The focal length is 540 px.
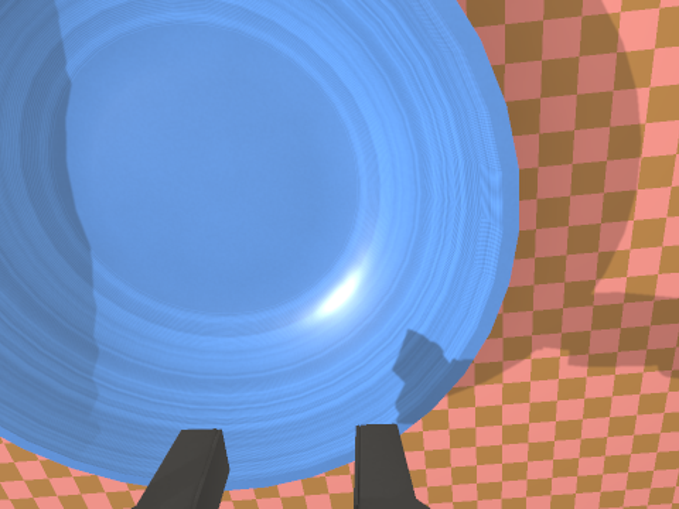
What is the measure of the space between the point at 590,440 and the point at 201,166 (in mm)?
144

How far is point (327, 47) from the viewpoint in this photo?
113mm

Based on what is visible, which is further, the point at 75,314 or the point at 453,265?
the point at 75,314

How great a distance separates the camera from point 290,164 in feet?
0.43

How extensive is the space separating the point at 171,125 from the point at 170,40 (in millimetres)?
18

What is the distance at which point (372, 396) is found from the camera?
13.2 cm

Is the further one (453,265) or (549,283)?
(549,283)

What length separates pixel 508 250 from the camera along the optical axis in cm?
10.2

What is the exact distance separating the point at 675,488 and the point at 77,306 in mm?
195

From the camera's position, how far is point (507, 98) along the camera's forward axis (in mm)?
124

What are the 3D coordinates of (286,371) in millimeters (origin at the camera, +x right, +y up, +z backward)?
(-14, -31, -145)

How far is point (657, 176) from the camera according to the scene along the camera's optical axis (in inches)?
5.10

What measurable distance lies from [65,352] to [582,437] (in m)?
0.15

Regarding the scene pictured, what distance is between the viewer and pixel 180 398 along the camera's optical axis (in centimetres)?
14.6

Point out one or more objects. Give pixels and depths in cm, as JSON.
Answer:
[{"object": "bowl", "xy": [208, 224], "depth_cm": 13.8}]

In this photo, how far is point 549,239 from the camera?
13.9cm

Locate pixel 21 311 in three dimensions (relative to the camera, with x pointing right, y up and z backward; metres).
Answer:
(-0.077, -0.014, -0.138)
